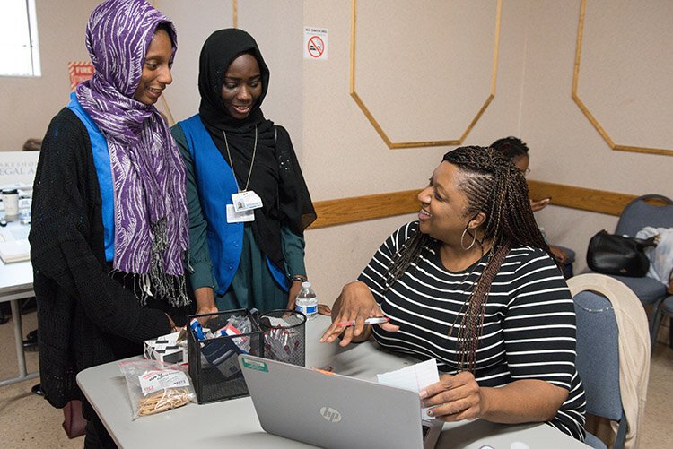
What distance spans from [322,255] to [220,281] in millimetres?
1422

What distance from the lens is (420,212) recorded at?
1.64m

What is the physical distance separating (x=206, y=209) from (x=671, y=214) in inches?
115

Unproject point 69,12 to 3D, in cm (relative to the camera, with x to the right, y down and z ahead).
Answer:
(-207, -164, 448)

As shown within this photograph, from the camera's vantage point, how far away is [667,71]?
361 centimetres

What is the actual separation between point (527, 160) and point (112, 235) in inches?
109

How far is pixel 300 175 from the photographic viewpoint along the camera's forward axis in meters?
2.15

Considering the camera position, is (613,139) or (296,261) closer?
(296,261)

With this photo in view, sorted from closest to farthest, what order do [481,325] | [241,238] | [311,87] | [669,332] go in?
[481,325] → [241,238] → [311,87] → [669,332]

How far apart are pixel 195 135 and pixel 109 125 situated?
481mm

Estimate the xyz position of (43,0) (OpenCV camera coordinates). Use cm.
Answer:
(-221, -169, 435)

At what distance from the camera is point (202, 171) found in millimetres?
1964

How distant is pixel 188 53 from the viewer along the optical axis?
12.7 ft

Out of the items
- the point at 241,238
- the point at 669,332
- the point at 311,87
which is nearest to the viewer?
the point at 241,238

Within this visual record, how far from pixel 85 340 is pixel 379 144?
2301 millimetres

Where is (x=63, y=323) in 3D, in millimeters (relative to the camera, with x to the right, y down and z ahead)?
(-729, 266, 1540)

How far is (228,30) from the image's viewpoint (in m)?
1.98

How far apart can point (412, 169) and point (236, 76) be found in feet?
6.64

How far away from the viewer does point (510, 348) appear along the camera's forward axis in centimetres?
139

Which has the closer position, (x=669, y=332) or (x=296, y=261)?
(x=296, y=261)

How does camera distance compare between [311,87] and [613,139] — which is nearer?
[311,87]

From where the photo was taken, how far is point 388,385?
1.01 meters

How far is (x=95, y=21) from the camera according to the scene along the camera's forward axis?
155cm
